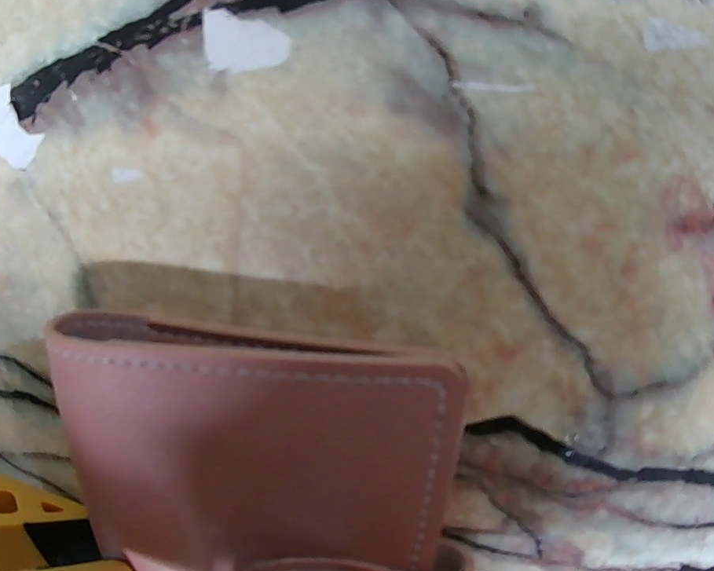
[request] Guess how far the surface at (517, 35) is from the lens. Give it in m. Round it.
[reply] That's 0.07 metres.
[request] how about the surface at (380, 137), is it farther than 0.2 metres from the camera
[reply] No
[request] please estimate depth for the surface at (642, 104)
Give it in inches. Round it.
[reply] About 3 inches.
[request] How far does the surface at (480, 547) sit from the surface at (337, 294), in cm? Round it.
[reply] Best guess: 6 centimetres.
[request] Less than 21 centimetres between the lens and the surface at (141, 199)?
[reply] Yes
